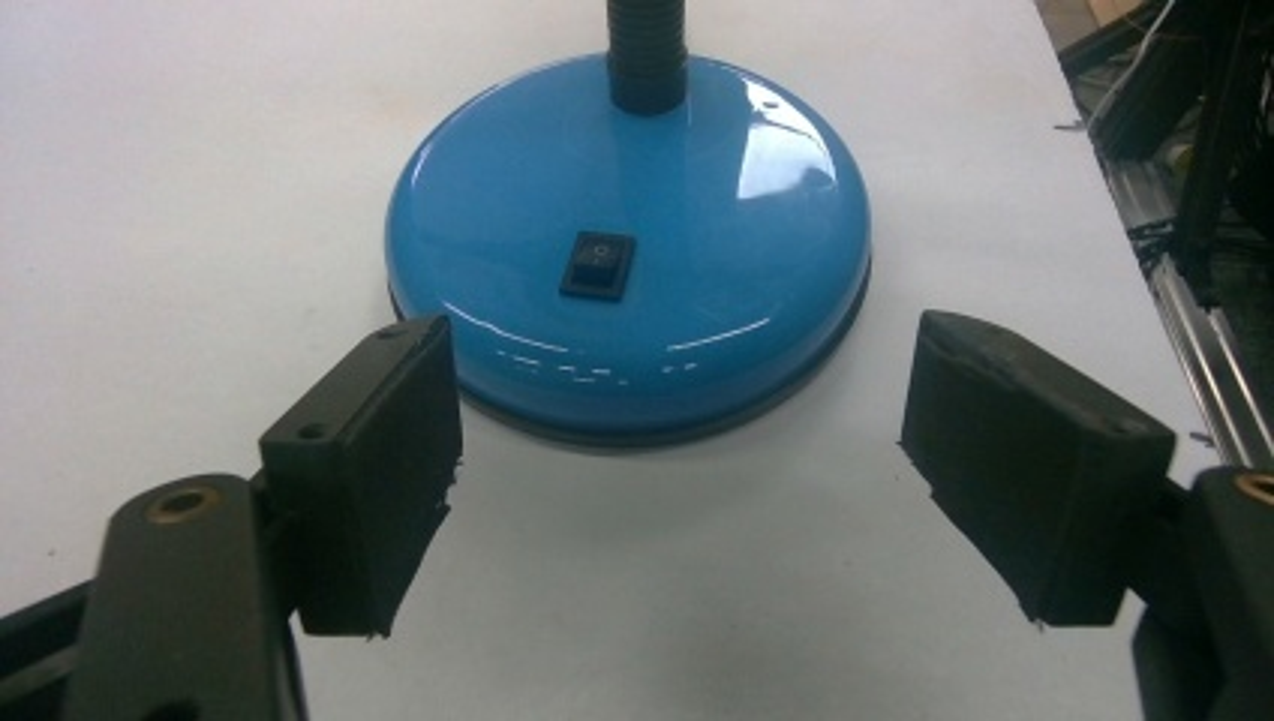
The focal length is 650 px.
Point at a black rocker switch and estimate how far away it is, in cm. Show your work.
Location: (596, 268)
Opposite edges: (571, 259), (627, 273)
Apparent size = √((627 − 571)² + (273 − 259)²) = 58 px
Physical size ≈ 1.5 cm
Distance = focal length × physical size ÷ apparent size = 650 × 1.5 ÷ 58 = 16.8 cm
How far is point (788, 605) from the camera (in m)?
0.14
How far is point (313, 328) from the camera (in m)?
0.19
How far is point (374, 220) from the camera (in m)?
0.21
